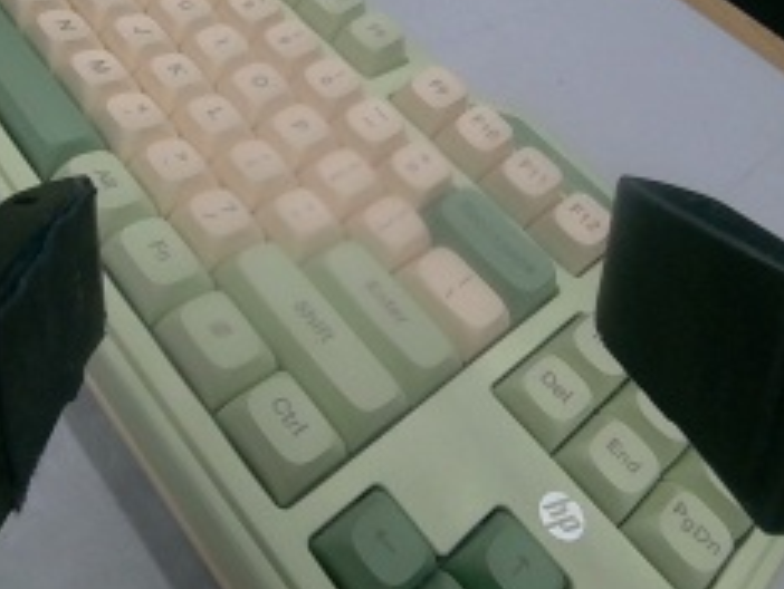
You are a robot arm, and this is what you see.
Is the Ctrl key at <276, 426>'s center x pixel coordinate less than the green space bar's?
No.
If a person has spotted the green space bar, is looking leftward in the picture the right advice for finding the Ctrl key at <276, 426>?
No.
